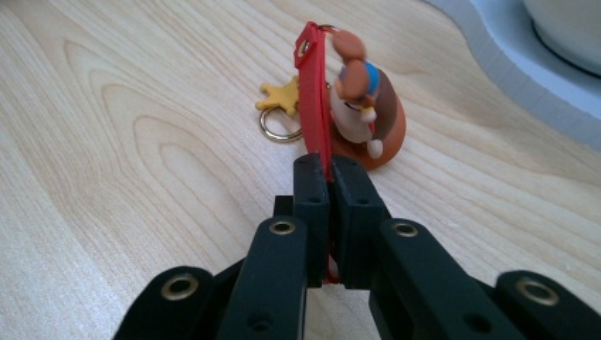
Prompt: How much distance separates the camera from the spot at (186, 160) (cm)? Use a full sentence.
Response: From the look of it, the spot at (186, 160) is 13 centimeters from the camera.

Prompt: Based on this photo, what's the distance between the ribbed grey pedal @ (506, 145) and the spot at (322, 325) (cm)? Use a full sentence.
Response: I can't find the ribbed grey pedal in this picture.

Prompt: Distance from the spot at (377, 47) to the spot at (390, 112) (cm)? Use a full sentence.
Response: From the spot at (390, 112) to the spot at (377, 47) it is 10 centimeters.

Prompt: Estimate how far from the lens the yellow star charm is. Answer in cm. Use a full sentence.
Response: The distance from the camera to the yellow star charm is 15 centimeters.

